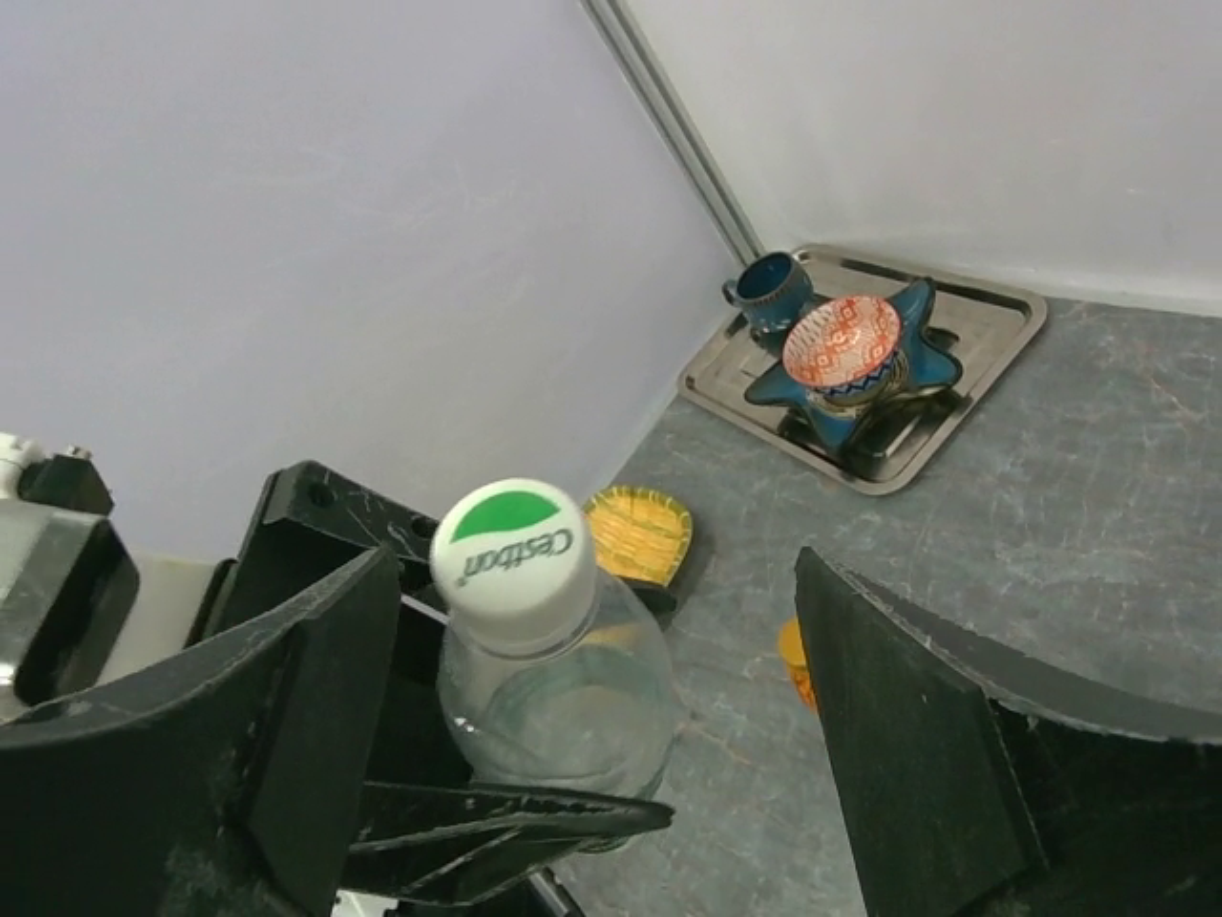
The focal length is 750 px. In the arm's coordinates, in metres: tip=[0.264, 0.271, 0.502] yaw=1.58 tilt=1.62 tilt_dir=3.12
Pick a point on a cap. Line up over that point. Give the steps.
Cap: pixel (510, 558)
Where the gripper would land: (597, 564)
Offset right in the picture: about -0.013 m
Offset up in the picture: about -0.001 m
Picture right, in the arm's axes = (cos(yaw), sin(yaw)) = (cos(1.58), sin(1.58)) = (-0.009, 1.000)
Picture up, in the arm's axes = (-sin(yaw), cos(yaw)) = (-1.000, -0.009)
Move = offset right * picture right + offset up * picture up = -0.013 * (-0.009, 1.000) + (-0.001) * (-1.000, -0.009) = (0.001, -0.013) m
Target = tip + move = (0.264, 0.271) + (0.001, -0.013) = (0.265, 0.258) m
Length of the move = sqrt(0.001^2 + (-0.013)^2) = 0.013 m
Lined up already (within 0.02 m)? 0.013 < 0.02, so yes
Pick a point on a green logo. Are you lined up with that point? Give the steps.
Green logo: pixel (510, 511)
Where the gripper would land: (597, 564)
Offset right in the picture: about -0.012 m
Offset up in the picture: about 0.009 m
Picture right, in the arm's axes = (cos(yaw), sin(yaw)) = (cos(1.58), sin(1.58)) = (-0.009, 1.000)
Picture up, in the arm's axes = (-sin(yaw), cos(yaw)) = (-1.000, -0.009)
Move = offset right * picture right + offset up * picture up = -0.012 * (-0.009, 1.000) + 0.009 * (-1.000, -0.009) = (-0.009, -0.012) m
Target = tip + move = (0.264, 0.271) + (-0.009, -0.012) = (0.255, 0.259) m
Length of the move = sqrt((-0.009)^2 + (-0.012)^2) = 0.015 m
Lined up (within 0.02 m)? 0.015 < 0.02, so yes
